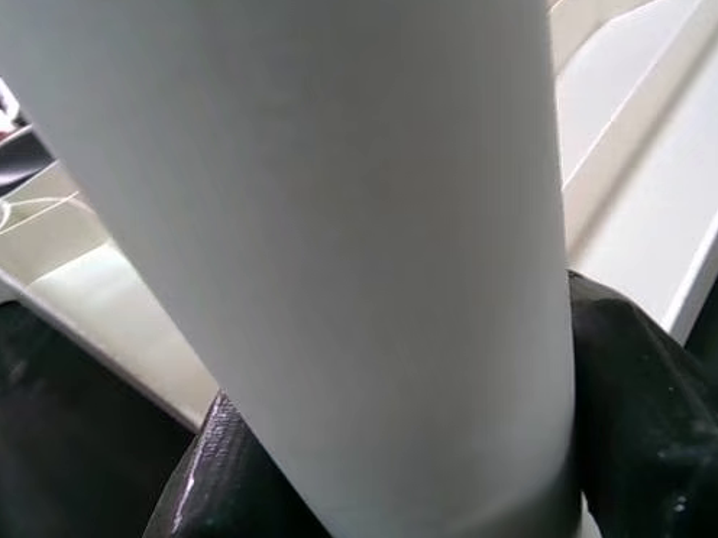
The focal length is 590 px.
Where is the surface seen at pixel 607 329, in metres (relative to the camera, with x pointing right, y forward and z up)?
(0.028, 0.065, -0.007)

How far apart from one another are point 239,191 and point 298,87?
0.011 metres

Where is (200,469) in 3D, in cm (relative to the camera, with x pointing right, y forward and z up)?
(-1.6, 6.1, -2.1)

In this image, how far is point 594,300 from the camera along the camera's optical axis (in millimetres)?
70

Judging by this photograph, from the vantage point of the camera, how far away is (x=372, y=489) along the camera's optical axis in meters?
0.056

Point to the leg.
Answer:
(307, 227)

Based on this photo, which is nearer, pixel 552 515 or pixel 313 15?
pixel 313 15

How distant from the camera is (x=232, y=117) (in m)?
0.047

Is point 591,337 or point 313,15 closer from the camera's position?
point 313,15

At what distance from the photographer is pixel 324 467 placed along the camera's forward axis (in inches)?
2.22

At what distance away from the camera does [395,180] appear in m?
0.051

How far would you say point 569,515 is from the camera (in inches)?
2.61

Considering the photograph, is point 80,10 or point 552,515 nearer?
point 80,10

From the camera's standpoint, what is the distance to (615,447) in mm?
58

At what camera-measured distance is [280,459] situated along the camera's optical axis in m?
0.059

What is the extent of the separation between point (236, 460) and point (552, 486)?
1.32 inches

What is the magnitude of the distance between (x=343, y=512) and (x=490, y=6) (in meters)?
0.050
